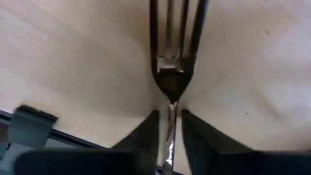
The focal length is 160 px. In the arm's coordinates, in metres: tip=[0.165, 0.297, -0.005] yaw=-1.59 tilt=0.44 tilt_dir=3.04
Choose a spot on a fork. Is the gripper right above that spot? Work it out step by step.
Fork: at (171, 73)
Spot straight below the gripper: (171, 115)
Gap right in the image ≈ -0.004 m
Gap up in the image ≈ 0.042 m
Image right, in the arm's axes = (cos(yaw), sin(yaw)) = (cos(-1.59), sin(-1.59)) = (-0.019, -1.000)
Image up, in the arm's axes = (-sin(yaw), cos(yaw)) = (1.000, -0.019)
Move = gap right × image right + gap up × image up = -0.004 × (-0.019, -1.000) + 0.042 × (1.000, -0.019) = (0.042, 0.003) m
Goal = tip + move = (0.165, 0.297) + (0.042, 0.003) = (0.207, 0.300) m
Length of the move = √(0.042² + 0.003²) = 0.042 m
Lined up (within 0.02 m)? 0.042 ≥ 0.02, so no
